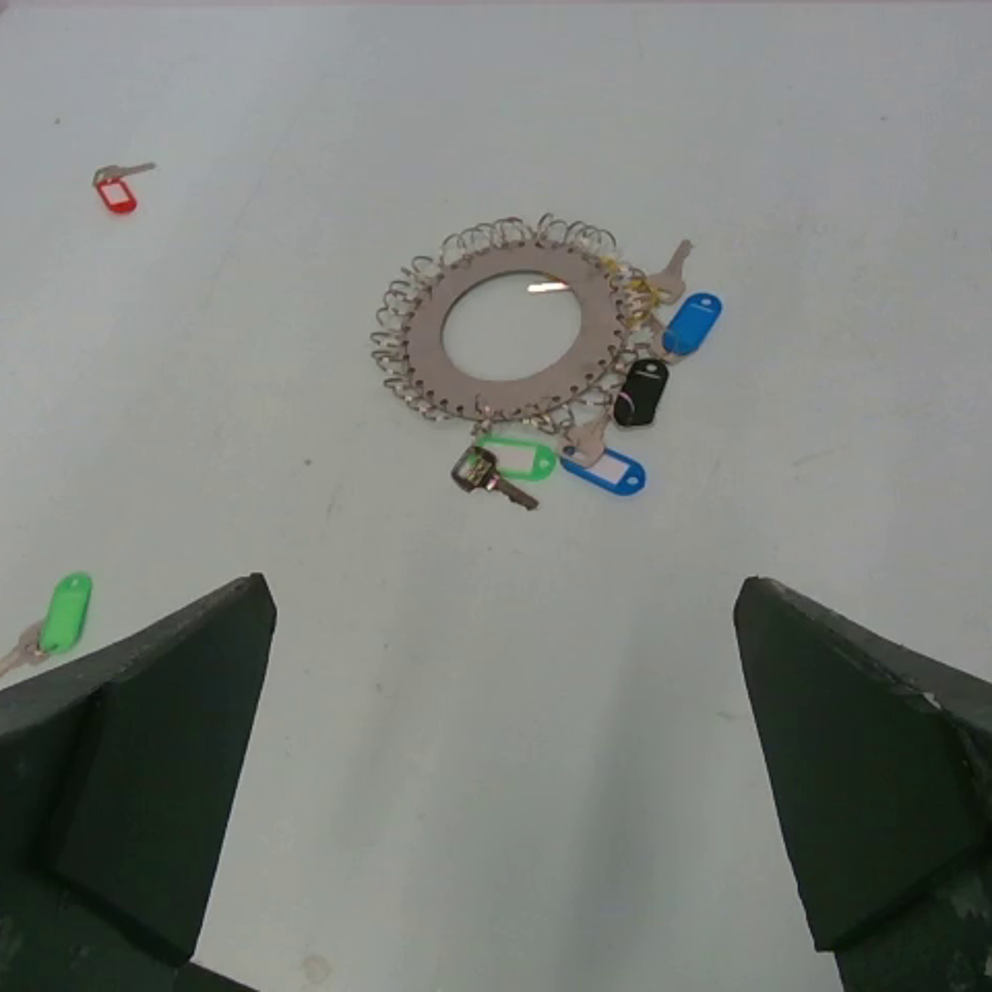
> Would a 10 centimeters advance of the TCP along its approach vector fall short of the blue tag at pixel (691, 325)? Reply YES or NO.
YES
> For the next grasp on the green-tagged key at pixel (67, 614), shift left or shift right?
Left
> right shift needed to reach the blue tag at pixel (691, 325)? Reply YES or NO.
YES
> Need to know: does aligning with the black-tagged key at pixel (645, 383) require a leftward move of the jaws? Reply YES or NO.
NO
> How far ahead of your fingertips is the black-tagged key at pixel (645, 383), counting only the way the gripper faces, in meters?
Approximately 0.247 meters
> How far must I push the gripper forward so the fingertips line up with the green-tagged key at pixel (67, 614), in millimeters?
Approximately 150 millimeters
